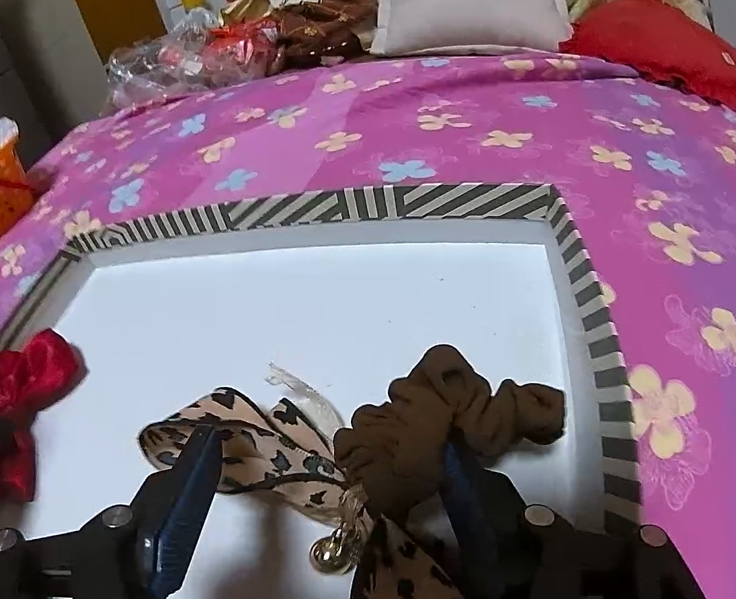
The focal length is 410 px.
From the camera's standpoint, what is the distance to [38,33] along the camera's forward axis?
0.976m

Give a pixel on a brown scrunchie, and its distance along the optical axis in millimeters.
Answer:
[452,403], 111 millimeters

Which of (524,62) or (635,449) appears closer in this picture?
(635,449)

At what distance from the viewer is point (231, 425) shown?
0.116 m

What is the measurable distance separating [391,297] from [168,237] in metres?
0.155

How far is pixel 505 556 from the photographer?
0.065m

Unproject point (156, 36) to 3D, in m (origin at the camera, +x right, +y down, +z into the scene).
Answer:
(-0.641, -0.866, 1.010)

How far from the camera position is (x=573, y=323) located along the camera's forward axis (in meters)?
0.156

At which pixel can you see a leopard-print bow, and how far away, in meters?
(250, 443), 0.118 meters

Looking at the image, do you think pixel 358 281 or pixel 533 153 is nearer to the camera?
pixel 358 281

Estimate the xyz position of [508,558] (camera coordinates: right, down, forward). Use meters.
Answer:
(0.028, 0.048, 0.065)

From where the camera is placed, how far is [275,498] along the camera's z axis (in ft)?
0.448

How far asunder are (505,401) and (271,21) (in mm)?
987

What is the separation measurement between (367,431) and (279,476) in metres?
0.032

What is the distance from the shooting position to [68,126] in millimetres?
1299

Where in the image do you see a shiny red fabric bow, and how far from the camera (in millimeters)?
[28, 376], 180 millimeters

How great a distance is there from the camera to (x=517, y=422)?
10.9 centimetres

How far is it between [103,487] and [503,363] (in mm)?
185

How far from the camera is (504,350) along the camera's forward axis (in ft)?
0.553

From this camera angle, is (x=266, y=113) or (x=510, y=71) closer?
(x=510, y=71)
